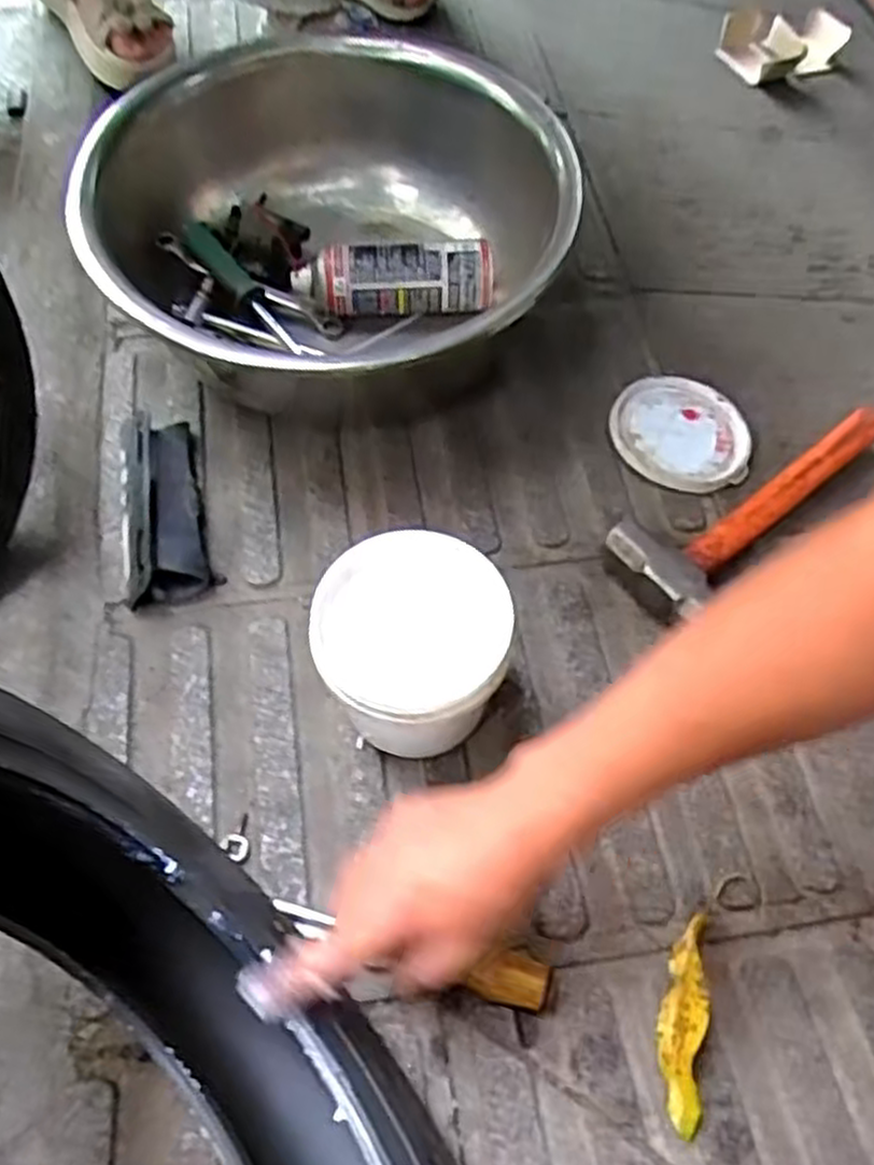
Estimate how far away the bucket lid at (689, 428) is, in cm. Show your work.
Opposite edges: (609, 434), (751, 434)
Physical size ≈ 12.9 cm
Size in the image = 751 - 609 = 142 px
Focal length ≈ 850 px
Distance = focal length × physical size / size in the image = 850 × 12.9 / 142 = 77.2 cm
